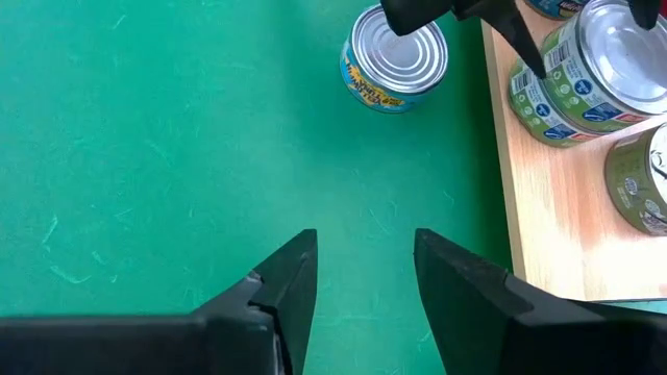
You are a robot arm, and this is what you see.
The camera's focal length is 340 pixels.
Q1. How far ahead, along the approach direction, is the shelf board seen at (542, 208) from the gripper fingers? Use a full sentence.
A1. Along the gripper's pointing direction, the shelf board seen at (542, 208) lies ahead of the fingertips by 13 centimetres.

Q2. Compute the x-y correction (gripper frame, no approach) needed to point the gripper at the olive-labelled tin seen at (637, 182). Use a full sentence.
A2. Aligning the claw with the olive-labelled tin seen at (637, 182) in gripper coordinates takes 21 centimetres to the right and 3 centimetres down.

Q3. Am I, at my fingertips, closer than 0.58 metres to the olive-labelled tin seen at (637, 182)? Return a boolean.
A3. True

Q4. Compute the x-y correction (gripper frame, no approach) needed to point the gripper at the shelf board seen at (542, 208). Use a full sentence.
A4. To center the shelf board seen at (542, 208) on the tool axis, the gripper moves 14 centimetres to the right and 5 centimetres down.

